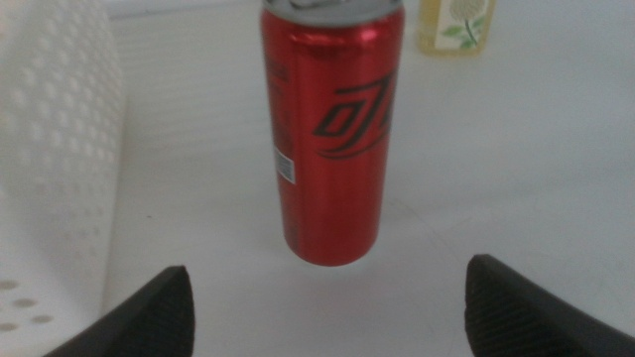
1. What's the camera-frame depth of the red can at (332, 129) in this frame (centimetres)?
Approx. 17.8 centimetres.
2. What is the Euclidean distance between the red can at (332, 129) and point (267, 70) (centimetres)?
Approx. 3.4 centimetres.
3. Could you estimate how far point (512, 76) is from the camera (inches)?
Approx. 15.3 inches.
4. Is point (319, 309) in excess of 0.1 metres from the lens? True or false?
True.
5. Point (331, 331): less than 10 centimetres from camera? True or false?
False.
